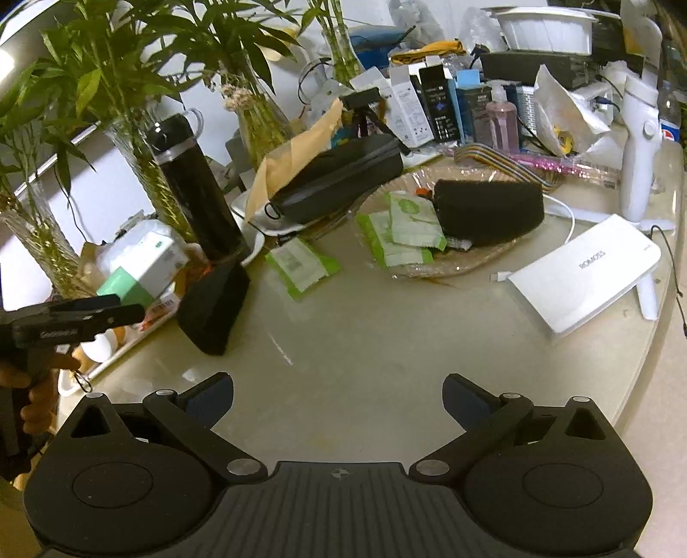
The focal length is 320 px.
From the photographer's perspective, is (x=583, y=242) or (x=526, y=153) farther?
(x=526, y=153)

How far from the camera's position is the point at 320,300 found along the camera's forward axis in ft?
1.17

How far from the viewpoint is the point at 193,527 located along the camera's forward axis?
38 mm

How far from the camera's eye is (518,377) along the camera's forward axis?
21.7 cm

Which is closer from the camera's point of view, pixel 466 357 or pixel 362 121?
pixel 466 357

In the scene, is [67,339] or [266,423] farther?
[266,423]

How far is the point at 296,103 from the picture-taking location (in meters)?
1.01

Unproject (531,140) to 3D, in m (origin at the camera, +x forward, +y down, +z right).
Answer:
(0.476, -0.298, 0.363)

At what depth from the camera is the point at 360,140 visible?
47.1 centimetres

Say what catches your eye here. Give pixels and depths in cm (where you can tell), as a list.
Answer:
- clear plate (494,253)
- white power bank (584,279): 22.1 cm

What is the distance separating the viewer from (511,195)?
28.2 centimetres

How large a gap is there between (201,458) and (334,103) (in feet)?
1.60

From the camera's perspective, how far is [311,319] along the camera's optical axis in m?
0.34

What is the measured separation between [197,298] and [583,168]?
21.63 inches

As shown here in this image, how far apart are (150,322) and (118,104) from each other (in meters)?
0.36

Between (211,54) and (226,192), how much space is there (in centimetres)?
44.2

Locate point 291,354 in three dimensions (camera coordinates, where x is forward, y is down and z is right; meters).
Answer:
(0.311, 0.055, -0.047)

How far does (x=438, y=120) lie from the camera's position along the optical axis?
537 millimetres
